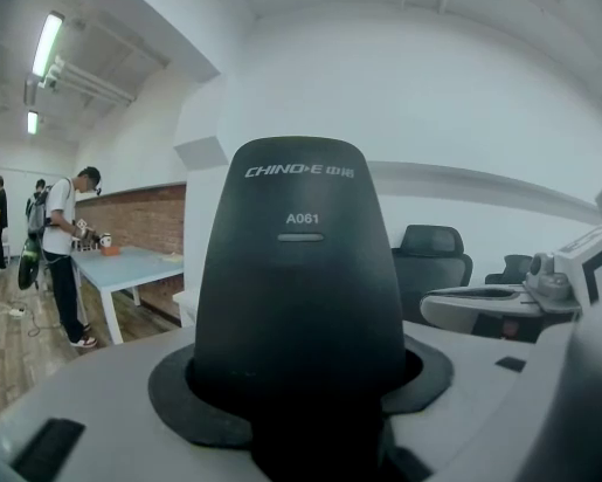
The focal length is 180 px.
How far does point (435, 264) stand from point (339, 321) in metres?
1.059

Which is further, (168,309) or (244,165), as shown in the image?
(168,309)

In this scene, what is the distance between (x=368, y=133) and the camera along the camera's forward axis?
0.805 metres

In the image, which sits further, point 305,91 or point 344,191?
point 305,91

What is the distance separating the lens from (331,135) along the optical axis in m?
0.856

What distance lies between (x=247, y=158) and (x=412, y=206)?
1097 mm

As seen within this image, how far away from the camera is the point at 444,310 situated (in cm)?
11.8

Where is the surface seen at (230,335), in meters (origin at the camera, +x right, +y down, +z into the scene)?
(-0.028, 0.038, 0.065)

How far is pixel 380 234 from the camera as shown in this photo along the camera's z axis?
7.9 cm

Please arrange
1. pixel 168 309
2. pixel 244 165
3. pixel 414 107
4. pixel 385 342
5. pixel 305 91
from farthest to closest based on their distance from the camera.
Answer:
pixel 168 309
pixel 305 91
pixel 414 107
pixel 244 165
pixel 385 342

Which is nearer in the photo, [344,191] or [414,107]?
[344,191]

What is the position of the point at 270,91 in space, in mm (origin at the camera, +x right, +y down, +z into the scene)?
(-203, -969, 919)

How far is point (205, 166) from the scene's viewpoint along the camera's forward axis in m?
1.057

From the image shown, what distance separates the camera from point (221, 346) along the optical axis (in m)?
0.064

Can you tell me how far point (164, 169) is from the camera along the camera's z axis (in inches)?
49.62

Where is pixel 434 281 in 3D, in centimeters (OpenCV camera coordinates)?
(73.6, 23.4, 83.3)

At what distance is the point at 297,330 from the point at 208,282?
1.71 inches

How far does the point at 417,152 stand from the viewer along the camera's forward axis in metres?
0.749

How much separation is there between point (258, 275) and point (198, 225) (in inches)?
49.06

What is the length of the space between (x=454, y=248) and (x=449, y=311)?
0.951 meters

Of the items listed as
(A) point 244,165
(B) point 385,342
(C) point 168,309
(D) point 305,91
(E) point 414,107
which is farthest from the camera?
(C) point 168,309

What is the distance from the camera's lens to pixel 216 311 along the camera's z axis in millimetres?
68

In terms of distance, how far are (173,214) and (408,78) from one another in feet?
6.827
